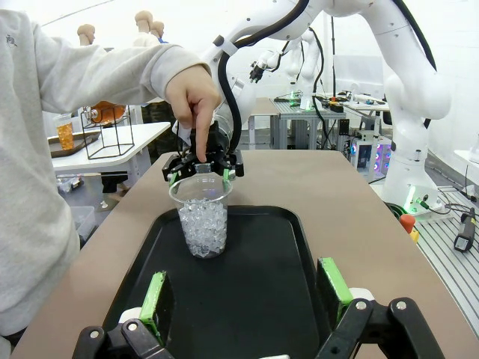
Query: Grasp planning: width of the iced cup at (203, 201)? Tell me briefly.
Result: Close to 7.1 centimeters.
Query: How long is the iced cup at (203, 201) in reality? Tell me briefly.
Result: Roughly 12.7 centimeters at its longest.
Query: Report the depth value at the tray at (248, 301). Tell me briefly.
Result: Roughly 33.0 centimeters.
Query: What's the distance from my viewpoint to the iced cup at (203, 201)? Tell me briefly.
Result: About 36.2 centimeters.
